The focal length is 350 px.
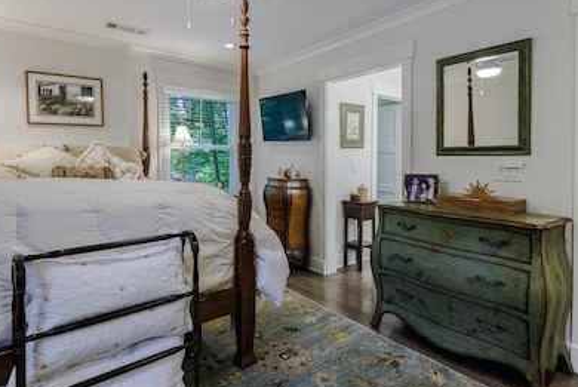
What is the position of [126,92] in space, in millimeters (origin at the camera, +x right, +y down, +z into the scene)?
(-1857, -1168, 3931)

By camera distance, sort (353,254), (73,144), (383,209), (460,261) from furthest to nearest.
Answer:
(353,254)
(73,144)
(383,209)
(460,261)

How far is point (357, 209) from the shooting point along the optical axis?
13.1 ft

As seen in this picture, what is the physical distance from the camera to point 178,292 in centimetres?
170

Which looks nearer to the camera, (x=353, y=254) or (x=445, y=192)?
(x=445, y=192)

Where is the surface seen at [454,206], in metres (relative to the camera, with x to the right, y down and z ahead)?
(1.16, 0.08, 2.48)

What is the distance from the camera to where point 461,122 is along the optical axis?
2657mm

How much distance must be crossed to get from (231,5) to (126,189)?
6.25ft

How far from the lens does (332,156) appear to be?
3976 mm

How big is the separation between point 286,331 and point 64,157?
7.67ft

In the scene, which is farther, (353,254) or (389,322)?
(353,254)

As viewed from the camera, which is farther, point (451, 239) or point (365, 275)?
point (365, 275)

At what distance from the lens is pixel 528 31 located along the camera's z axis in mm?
2241

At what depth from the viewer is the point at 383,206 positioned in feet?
8.80

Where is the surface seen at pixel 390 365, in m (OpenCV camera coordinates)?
(0.62, 1.04, 2.23)

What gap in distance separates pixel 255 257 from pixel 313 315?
1049 millimetres

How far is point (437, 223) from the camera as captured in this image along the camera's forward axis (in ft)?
7.63

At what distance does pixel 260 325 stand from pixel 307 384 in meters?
0.78

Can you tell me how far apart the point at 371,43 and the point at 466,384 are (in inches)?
110

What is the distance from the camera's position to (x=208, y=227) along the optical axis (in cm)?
196

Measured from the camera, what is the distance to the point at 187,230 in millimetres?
1860

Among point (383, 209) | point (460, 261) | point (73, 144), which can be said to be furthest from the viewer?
point (73, 144)

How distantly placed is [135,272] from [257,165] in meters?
3.53
